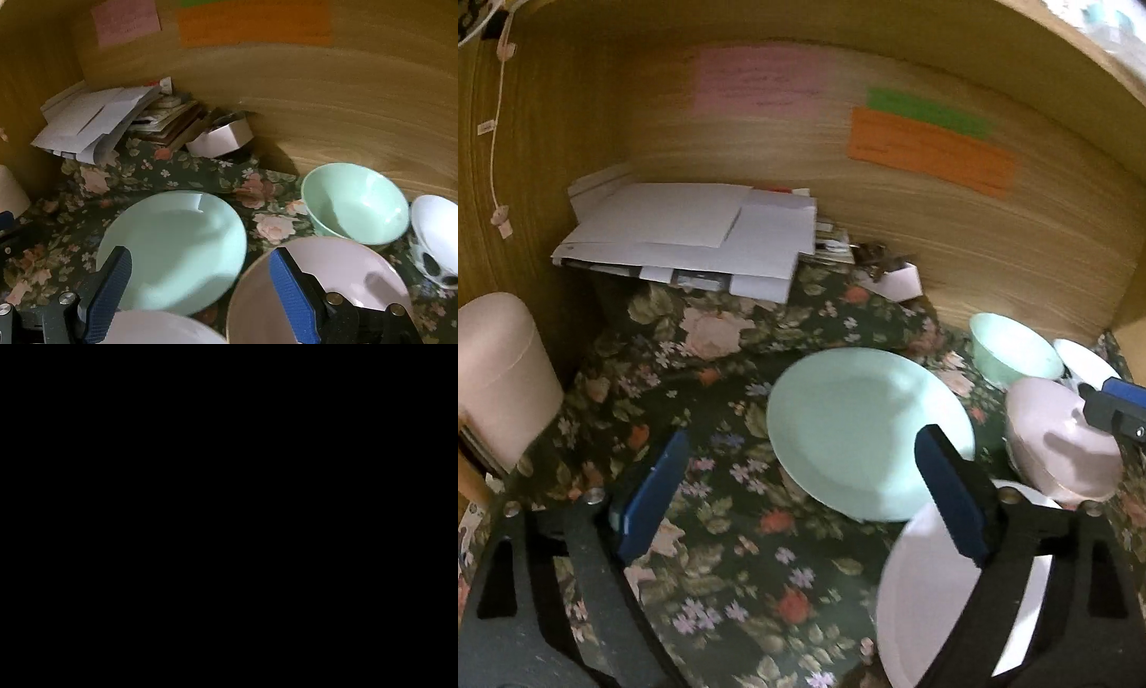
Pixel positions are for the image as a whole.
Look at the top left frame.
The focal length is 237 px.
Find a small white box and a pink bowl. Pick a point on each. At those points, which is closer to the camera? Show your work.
Small white box: at (221, 138), depth ≈ 27.7 cm
Pink bowl: at (340, 283), depth ≈ 17.8 cm
Depths: 17.8 < 27.7
Closer: pink bowl
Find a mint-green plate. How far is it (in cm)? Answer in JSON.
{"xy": [175, 245], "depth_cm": 27.5}
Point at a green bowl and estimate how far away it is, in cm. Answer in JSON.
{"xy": [355, 203], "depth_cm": 26.6}
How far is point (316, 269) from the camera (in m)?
0.19
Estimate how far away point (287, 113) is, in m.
0.28
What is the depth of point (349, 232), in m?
0.24
